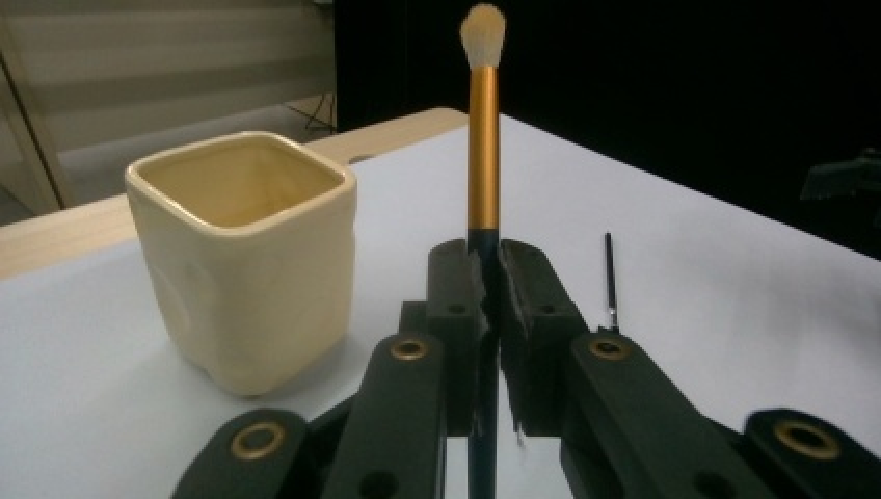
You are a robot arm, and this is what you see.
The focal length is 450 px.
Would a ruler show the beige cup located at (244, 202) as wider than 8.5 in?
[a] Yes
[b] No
[b]

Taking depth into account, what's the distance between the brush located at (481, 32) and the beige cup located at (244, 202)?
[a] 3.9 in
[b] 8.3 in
[b]

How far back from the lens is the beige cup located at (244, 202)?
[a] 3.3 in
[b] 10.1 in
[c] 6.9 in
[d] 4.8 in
[b]

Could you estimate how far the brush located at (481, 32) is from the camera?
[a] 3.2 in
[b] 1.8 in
[a]

